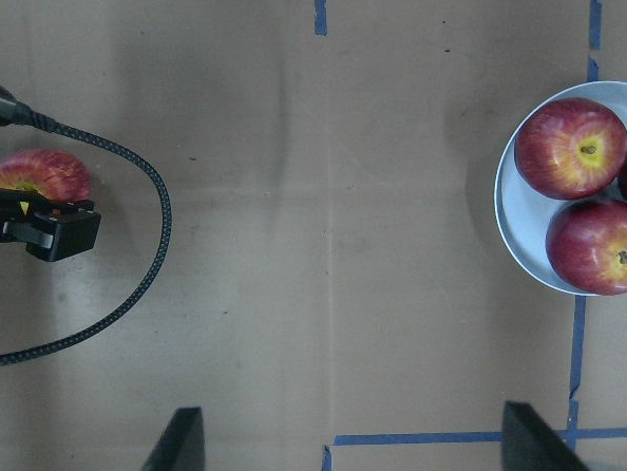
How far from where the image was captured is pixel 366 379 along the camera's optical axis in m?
0.46

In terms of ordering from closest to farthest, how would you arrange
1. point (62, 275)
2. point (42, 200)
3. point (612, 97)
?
point (42, 200) → point (612, 97) → point (62, 275)

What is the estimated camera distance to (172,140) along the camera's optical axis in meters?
0.43

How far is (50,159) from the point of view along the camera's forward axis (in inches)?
14.99

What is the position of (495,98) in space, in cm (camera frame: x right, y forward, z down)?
(15.9, 42.4, -11.9)

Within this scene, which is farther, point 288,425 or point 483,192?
point 288,425

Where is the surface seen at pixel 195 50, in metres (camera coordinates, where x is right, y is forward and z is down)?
(-0.101, 0.419, -0.159)

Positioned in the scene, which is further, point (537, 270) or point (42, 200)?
point (537, 270)

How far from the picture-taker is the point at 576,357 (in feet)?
1.50

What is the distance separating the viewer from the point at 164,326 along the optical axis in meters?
0.45

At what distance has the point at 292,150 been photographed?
43.1cm

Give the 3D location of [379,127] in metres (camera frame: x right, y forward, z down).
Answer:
(0.058, 0.428, -0.095)

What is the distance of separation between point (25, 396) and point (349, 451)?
31.2 cm

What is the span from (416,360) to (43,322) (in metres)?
0.35

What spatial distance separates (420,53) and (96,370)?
41.1 centimetres

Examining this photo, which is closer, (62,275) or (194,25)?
(194,25)

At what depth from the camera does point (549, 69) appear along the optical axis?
16.56 inches

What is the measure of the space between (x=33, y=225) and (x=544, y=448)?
316 millimetres

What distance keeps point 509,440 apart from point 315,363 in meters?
0.33

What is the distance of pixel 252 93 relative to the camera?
0.42m

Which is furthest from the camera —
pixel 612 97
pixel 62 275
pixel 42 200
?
pixel 62 275

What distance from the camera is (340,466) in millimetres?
472

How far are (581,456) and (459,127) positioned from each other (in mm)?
342
